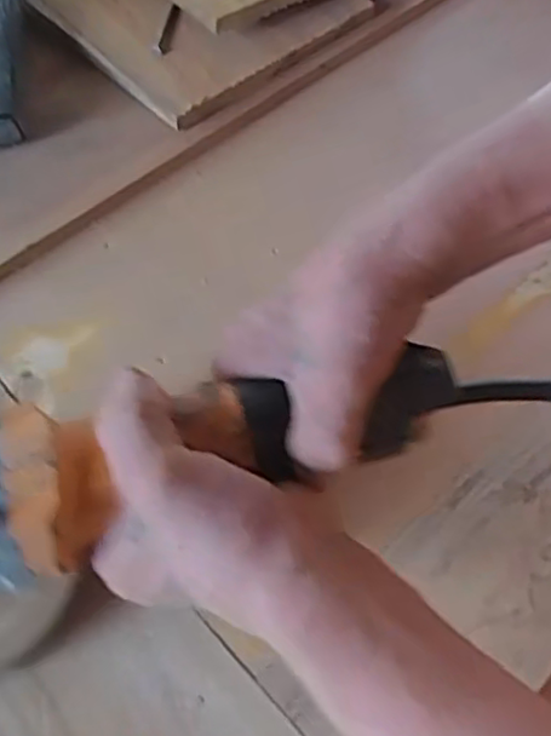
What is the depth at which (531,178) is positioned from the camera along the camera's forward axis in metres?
0.339

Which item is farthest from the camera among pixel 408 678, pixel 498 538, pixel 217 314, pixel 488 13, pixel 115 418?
pixel 488 13

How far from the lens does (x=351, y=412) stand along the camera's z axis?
32.2 centimetres

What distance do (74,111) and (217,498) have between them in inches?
15.12

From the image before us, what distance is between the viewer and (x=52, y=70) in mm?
587

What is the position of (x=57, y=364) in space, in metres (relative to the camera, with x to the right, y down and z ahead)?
(-0.134, -0.002, 0.464)

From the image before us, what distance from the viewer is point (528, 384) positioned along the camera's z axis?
40.4 cm

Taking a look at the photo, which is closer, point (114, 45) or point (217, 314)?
point (217, 314)

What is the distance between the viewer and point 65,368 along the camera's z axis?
1.516 feet

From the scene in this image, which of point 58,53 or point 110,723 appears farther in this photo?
point 58,53

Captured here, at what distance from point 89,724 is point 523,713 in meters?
0.201

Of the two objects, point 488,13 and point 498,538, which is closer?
point 498,538

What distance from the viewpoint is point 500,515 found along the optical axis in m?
0.419

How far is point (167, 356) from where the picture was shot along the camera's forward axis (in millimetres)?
470

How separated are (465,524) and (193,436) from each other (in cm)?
16.7

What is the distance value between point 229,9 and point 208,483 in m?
0.407

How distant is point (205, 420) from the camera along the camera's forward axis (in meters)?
0.339

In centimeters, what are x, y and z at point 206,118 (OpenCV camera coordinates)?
(-5.2, -18.7, 55.9)

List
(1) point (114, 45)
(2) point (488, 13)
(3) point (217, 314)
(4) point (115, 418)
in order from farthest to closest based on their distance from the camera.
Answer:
1. (2) point (488, 13)
2. (1) point (114, 45)
3. (3) point (217, 314)
4. (4) point (115, 418)

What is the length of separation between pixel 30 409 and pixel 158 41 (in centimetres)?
37.3

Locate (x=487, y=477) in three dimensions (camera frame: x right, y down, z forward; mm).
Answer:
(116, 60, 428)

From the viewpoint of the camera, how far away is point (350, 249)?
1.100 ft

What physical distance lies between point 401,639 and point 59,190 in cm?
38.1
